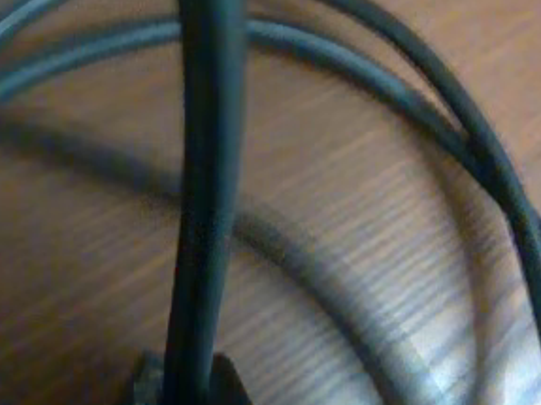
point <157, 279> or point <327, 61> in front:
point <157, 279>
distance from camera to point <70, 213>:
11.1 centimeters
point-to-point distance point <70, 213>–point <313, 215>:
5.2 centimeters
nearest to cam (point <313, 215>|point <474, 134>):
point <313, 215>
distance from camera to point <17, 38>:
11.5 centimeters
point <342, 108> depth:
14.7 centimeters
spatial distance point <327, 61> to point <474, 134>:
4.1 centimeters
